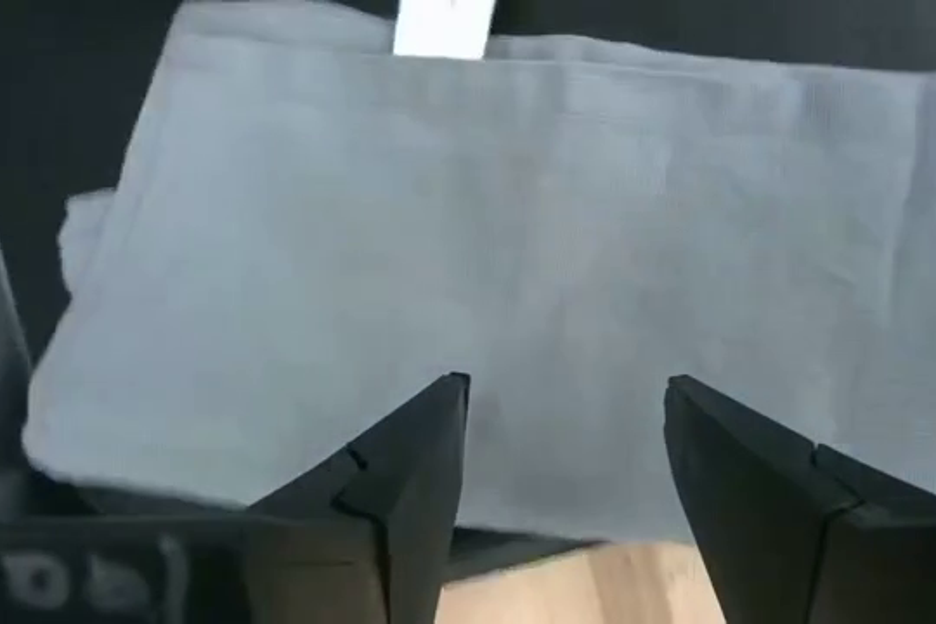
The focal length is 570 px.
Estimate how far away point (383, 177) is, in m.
0.159
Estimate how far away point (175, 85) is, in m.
0.167
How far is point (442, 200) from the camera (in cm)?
15.7
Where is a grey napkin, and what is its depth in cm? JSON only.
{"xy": [562, 330], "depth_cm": 15.3}
